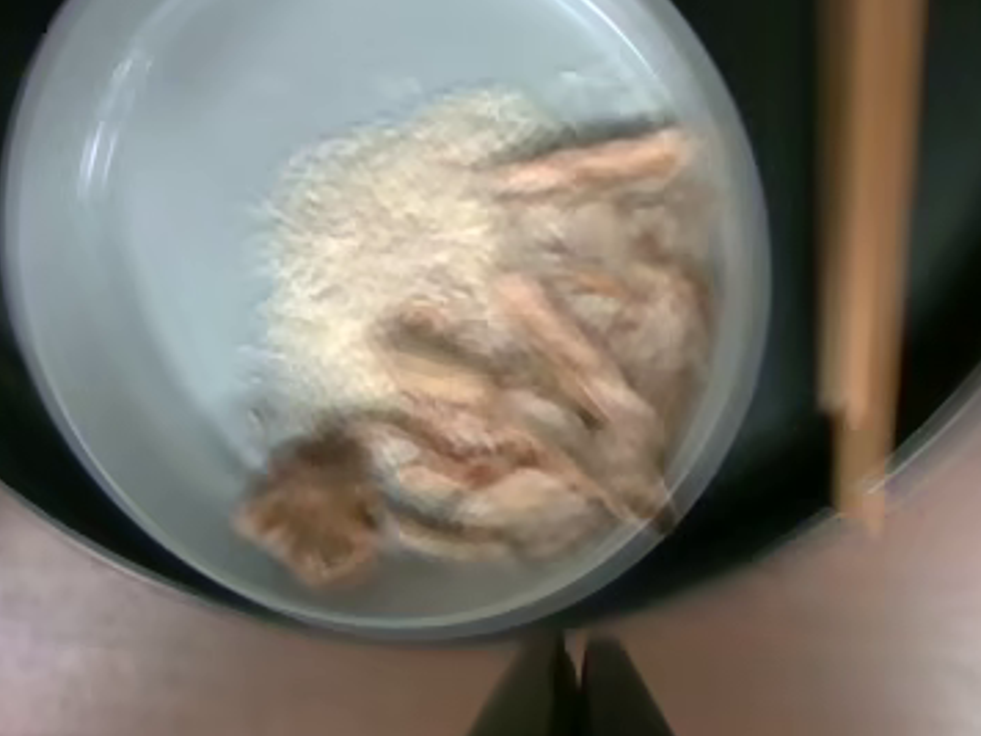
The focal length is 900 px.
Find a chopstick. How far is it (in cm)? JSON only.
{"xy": [872, 67], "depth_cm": 20.6}
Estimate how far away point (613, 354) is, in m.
0.227
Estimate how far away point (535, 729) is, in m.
0.071
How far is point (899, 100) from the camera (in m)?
0.209
